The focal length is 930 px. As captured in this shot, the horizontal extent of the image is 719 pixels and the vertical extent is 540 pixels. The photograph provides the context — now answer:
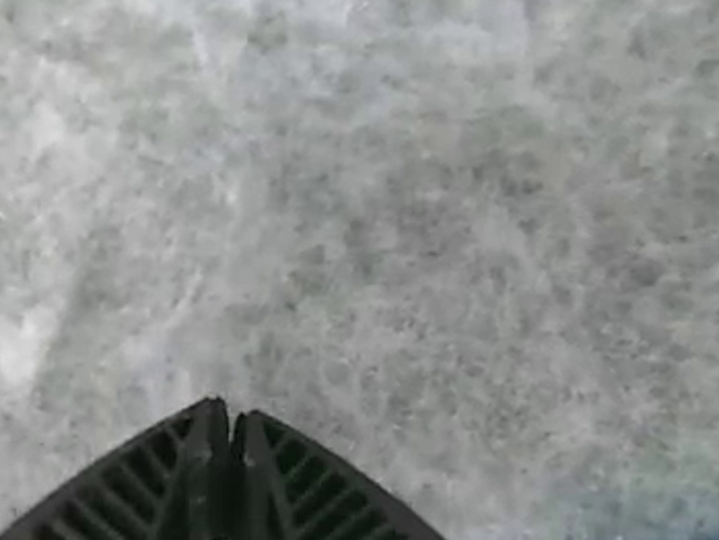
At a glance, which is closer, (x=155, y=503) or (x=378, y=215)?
(x=155, y=503)

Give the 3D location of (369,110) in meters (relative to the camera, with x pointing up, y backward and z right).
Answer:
(0.021, -0.121, 0.001)

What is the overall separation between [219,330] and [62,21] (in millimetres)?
45

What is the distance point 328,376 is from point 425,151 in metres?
0.03

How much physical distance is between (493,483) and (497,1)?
0.06 meters

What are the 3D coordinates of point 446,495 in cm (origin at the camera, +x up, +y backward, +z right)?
(-3.1, -12.9, 1.2)

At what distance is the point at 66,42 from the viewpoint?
0.393ft

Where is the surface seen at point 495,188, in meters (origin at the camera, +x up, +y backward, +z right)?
(0.011, -0.123, 0.018)

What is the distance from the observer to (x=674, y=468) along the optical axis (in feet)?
0.42

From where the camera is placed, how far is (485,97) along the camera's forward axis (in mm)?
121

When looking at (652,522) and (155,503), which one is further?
(652,522)

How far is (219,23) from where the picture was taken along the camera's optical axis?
119mm

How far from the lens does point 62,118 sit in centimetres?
12.1

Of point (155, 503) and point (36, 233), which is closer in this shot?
point (155, 503)

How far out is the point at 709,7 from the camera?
120mm

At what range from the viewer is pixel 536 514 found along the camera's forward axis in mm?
130

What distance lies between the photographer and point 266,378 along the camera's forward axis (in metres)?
0.13

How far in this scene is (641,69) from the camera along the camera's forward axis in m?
0.12

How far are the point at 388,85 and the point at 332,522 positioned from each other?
55 millimetres

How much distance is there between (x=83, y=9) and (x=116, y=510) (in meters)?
0.06
